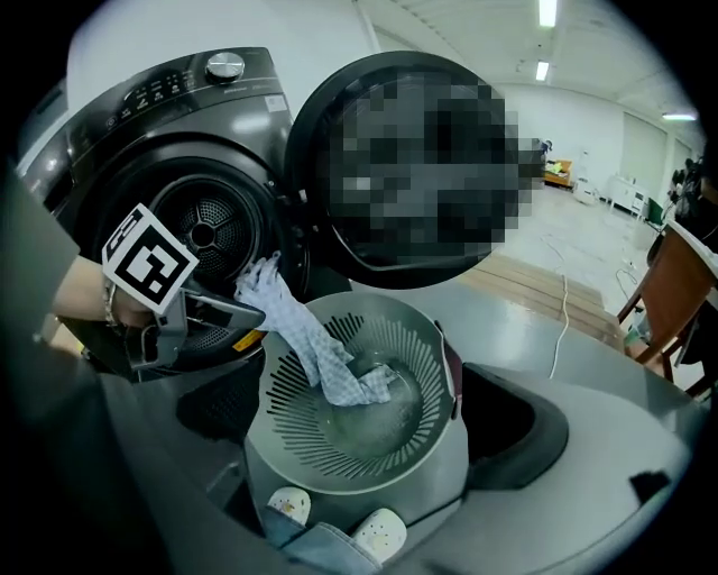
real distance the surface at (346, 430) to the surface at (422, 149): 653 millimetres.
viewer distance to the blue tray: Not in view.
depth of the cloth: 345 millimetres.
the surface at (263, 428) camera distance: 214 millimetres.
